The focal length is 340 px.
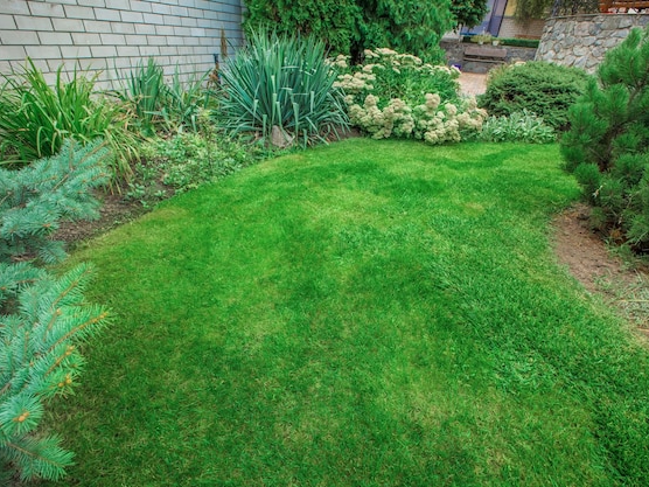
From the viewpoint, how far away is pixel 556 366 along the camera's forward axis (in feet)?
4.83

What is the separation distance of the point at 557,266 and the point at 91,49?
4792mm

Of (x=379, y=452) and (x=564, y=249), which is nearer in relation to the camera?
(x=379, y=452)

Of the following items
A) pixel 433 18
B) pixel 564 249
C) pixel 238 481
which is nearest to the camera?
pixel 238 481

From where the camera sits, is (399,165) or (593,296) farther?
(399,165)

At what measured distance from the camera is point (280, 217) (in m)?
2.67

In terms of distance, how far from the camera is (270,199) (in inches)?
115

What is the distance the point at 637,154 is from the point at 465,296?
1.35 metres

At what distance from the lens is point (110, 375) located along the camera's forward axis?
1482mm

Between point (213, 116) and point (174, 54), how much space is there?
1.50 meters

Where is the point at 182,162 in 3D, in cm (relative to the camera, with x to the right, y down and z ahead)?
(-136, -78, 334)

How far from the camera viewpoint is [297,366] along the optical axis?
153 centimetres

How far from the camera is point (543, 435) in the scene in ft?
4.06

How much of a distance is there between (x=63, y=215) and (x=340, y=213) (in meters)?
1.78

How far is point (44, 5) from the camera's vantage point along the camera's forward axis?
3.22 m

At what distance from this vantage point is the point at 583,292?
1826 mm

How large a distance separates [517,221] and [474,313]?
45.9 inches

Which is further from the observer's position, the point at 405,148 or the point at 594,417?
the point at 405,148

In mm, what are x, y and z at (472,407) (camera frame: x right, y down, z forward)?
(598, 661, 1347)

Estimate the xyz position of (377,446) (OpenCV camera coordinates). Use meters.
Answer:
(0.20, 0.74, 1.23)

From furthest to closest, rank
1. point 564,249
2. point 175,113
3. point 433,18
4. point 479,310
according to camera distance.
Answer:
point 433,18
point 175,113
point 564,249
point 479,310

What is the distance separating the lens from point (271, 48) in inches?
159

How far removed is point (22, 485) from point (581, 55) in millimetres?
10216
